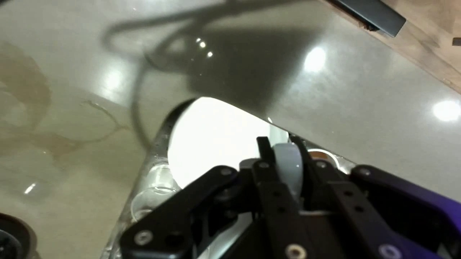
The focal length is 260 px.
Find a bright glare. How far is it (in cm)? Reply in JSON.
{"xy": [447, 109], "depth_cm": 22.6}
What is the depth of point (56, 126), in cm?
19.7
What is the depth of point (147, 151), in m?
0.213
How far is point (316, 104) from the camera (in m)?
0.213
